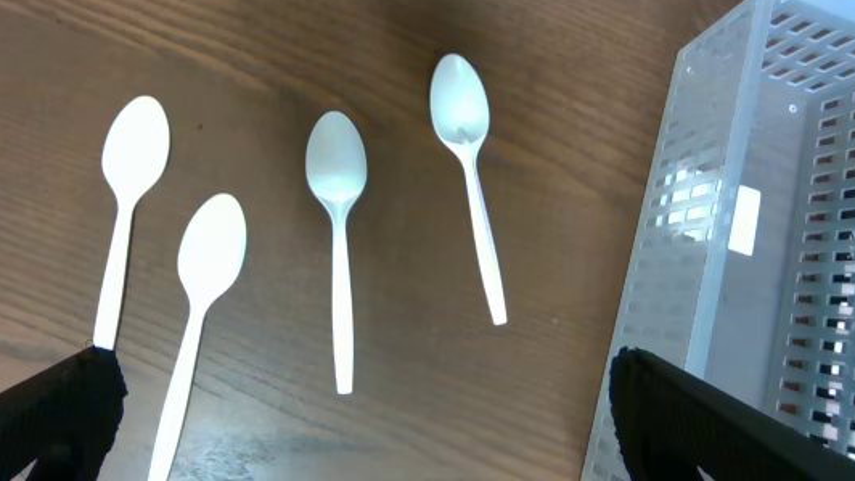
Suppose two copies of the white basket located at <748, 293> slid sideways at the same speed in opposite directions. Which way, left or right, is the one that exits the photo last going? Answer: left
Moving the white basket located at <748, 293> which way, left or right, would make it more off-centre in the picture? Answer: right
